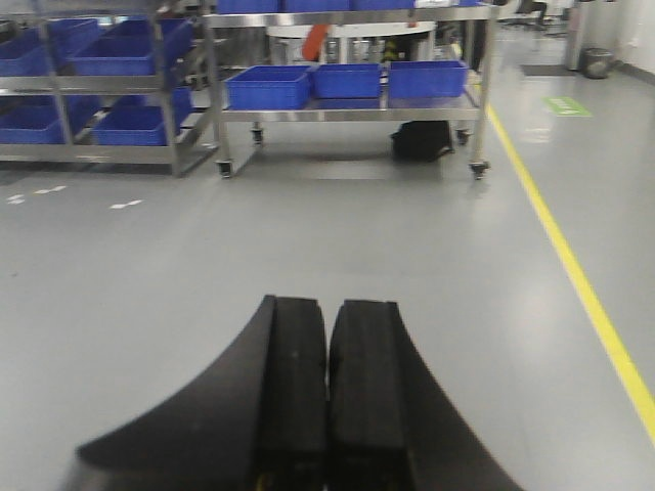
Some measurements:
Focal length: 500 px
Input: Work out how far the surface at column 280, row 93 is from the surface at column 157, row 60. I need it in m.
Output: 0.63 metres or so.
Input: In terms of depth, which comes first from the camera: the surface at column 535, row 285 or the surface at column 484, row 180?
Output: That would be the surface at column 535, row 285.
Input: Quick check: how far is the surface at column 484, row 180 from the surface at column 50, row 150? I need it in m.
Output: ~2.33 metres
